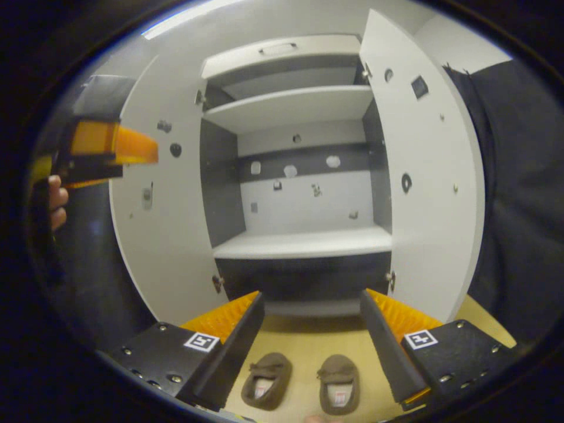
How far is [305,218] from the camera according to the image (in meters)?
0.697

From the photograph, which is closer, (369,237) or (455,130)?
(455,130)

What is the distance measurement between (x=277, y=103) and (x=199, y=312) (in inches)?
25.55

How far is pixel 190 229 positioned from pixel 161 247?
0.346 feet

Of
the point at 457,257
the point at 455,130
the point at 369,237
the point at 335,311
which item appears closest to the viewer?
the point at 455,130

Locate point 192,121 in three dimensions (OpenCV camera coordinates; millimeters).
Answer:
(-249, -267, 412)

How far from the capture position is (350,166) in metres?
0.632

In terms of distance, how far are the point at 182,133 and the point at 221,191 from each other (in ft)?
0.822

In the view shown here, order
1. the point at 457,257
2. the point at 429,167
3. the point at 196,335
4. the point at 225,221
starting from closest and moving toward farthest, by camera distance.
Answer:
the point at 196,335 → the point at 457,257 → the point at 429,167 → the point at 225,221

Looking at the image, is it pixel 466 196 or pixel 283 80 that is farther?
pixel 283 80

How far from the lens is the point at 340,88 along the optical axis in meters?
0.377

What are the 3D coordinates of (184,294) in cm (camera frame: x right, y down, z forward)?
(-22.1, 20.0, 33.9)

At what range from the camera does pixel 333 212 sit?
0.672 meters

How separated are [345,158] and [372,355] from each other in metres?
0.725

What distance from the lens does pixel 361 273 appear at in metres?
0.595

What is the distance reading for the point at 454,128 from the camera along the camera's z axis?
0.410ft

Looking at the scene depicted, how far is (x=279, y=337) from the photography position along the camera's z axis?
0.460 meters

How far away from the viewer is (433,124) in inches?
6.49

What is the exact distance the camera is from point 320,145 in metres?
0.643

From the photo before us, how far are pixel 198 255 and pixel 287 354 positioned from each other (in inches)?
15.17

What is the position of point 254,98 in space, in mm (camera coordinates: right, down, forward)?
(-86, -337, 418)

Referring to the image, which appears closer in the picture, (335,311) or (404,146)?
(404,146)

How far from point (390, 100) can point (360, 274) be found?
0.607 metres
